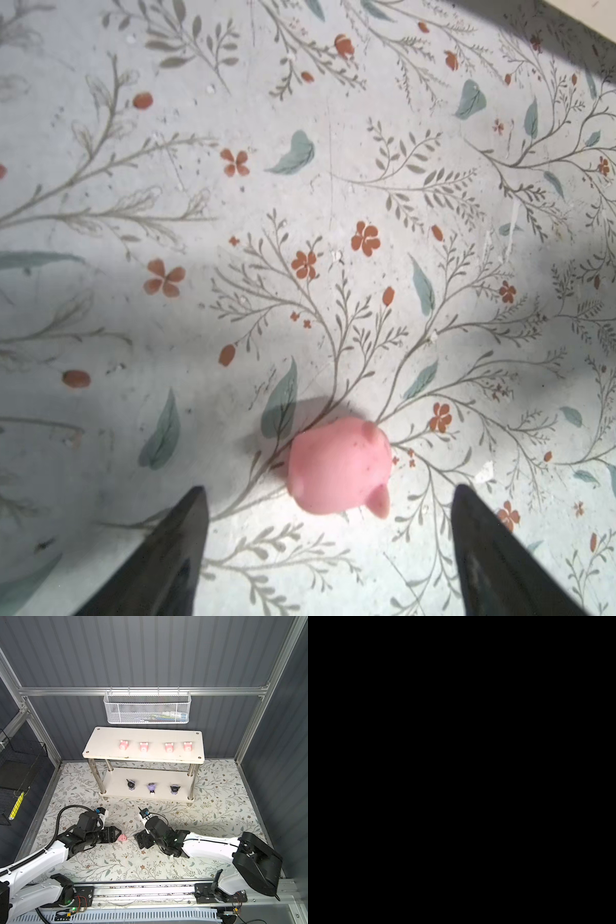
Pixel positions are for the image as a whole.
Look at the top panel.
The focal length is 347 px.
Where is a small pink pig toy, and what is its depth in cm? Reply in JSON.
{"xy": [337, 466], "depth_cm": 12.7}
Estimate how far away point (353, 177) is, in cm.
17.3
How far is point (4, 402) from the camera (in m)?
0.107
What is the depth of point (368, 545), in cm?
15.8
